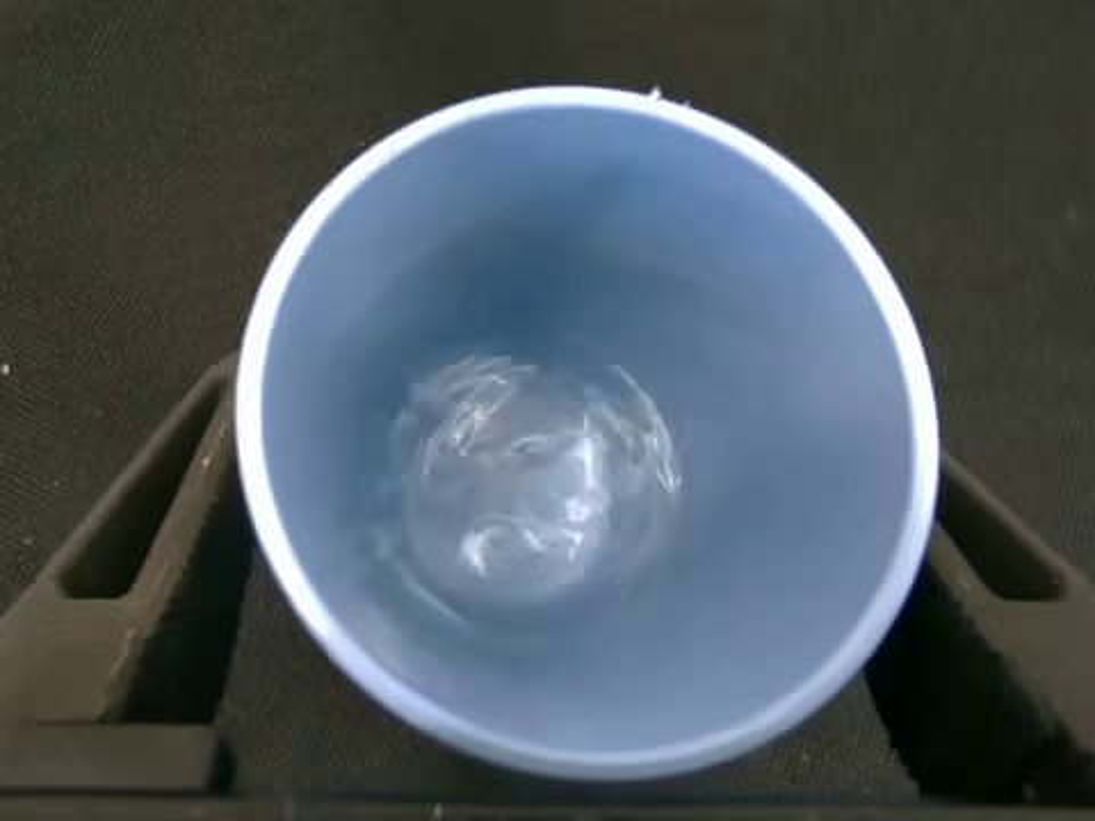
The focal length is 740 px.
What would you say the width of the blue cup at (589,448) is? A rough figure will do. From the image, the width of the blue cup at (589,448) is estimated at 3 inches.
